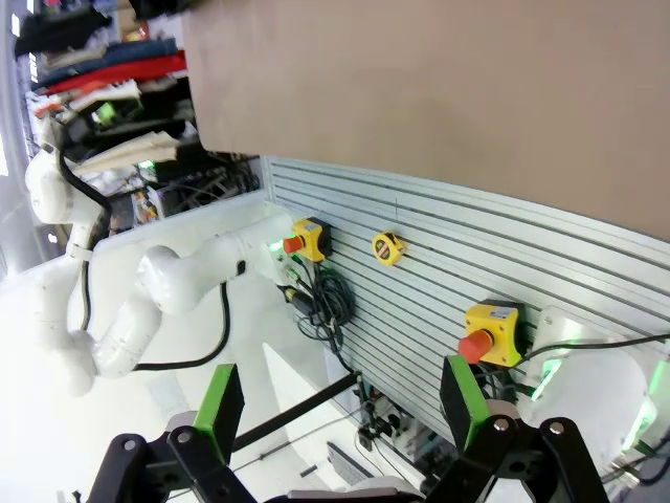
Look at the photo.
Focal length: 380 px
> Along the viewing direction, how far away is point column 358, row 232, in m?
0.8 m.
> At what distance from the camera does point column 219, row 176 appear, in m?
3.6 m.
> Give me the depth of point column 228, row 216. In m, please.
2.0 m.
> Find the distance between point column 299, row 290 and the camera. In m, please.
1.1 m.
